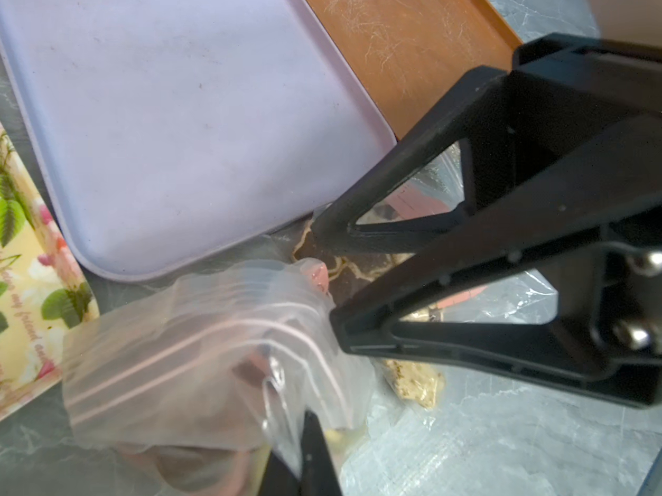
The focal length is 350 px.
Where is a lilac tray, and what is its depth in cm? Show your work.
Location: (204, 121)
Edge pixels: (21, 110), (311, 10)
Size in the image = sqrt((311 - 21)^2 + (110 - 10)^2) = 307 px
True size ≈ 22.6 cm
Depth = focal length * true size / size in the image = 350 * 22.6 / 307 = 25.8 cm
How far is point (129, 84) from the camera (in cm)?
23.4
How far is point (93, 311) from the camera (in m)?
0.16
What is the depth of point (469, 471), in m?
0.20
